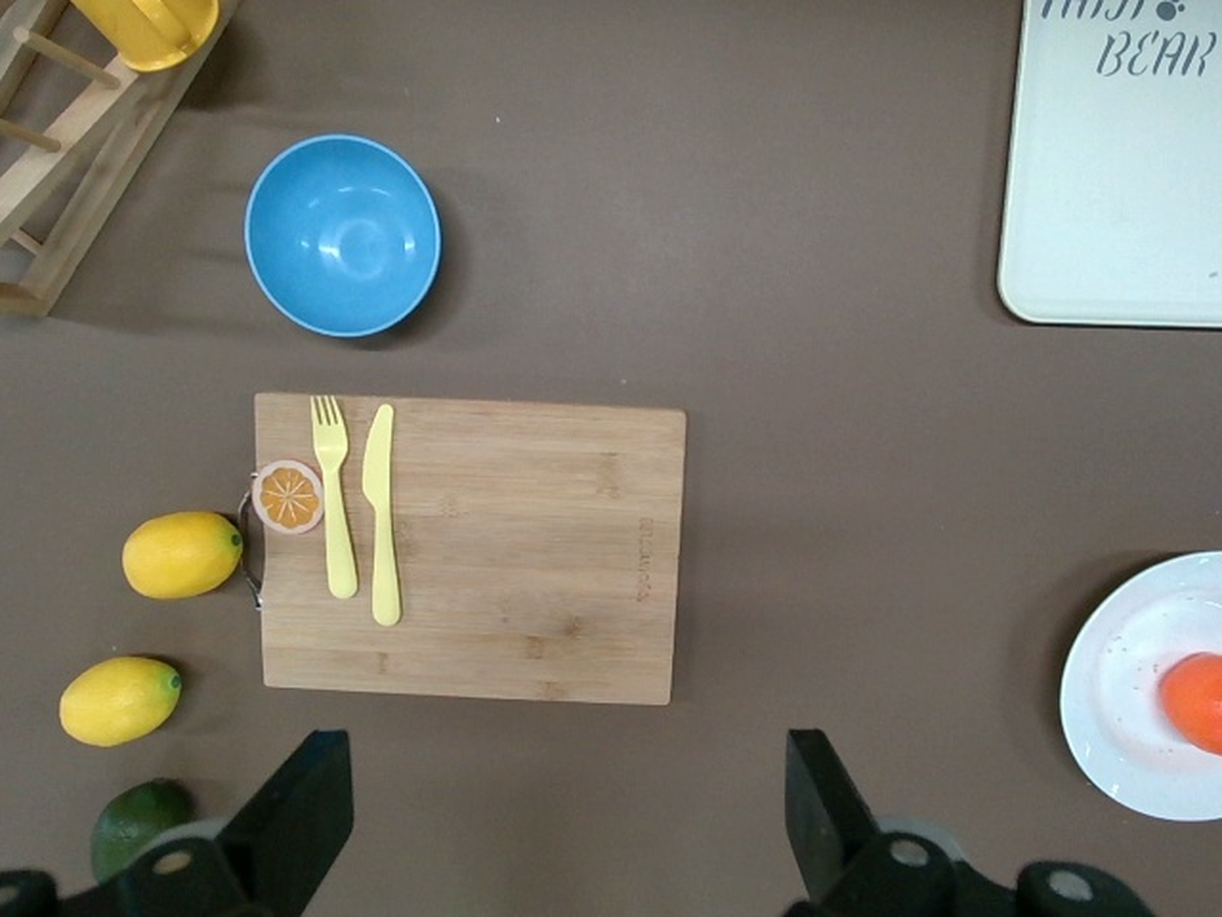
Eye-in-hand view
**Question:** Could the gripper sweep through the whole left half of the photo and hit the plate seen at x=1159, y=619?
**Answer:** no

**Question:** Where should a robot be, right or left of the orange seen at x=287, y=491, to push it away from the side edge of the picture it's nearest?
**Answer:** left

